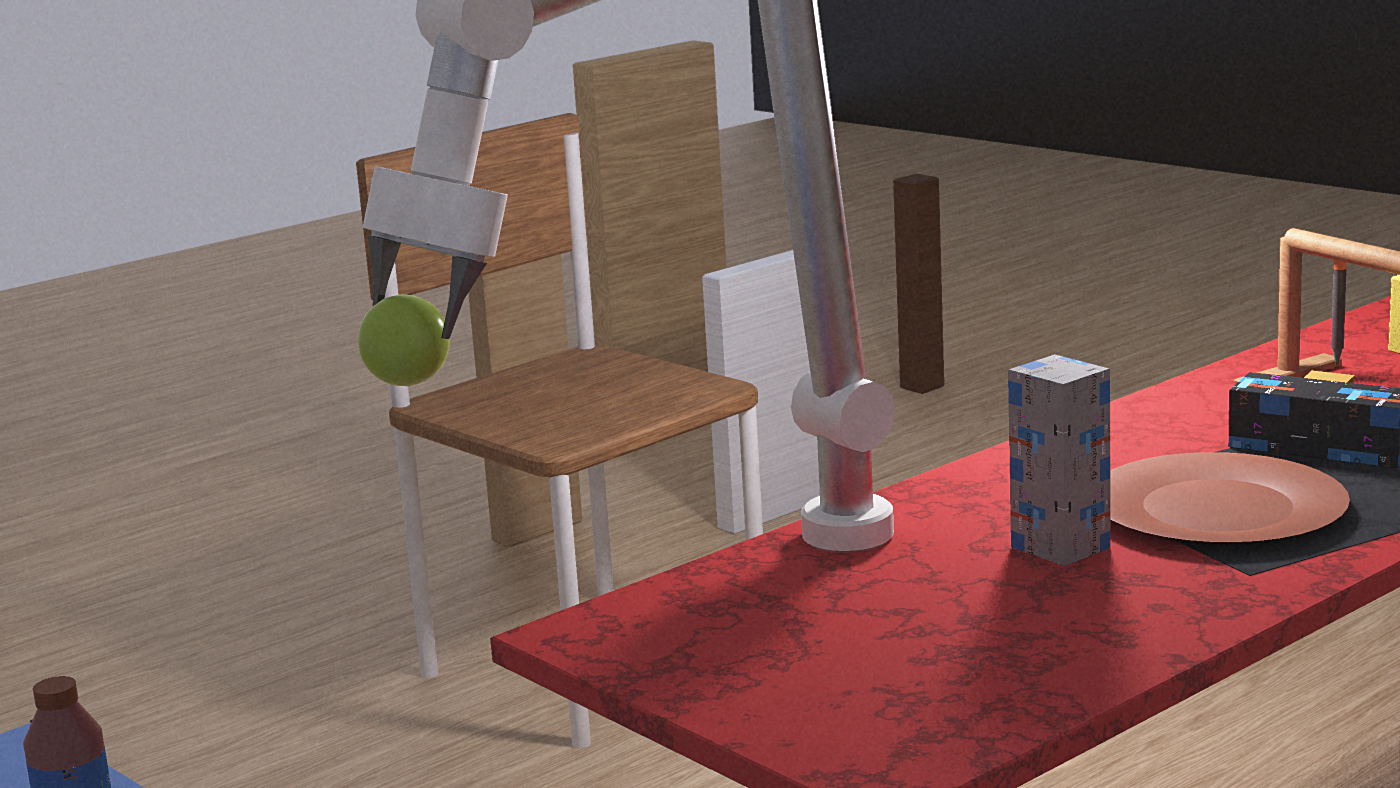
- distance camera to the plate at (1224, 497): 2.35 m
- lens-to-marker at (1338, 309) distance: 2.65 m
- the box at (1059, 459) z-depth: 2.18 m
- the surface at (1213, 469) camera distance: 2.42 m
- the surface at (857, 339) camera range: 2.23 m
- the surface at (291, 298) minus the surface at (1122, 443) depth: 3.33 m
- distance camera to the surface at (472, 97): 1.91 m
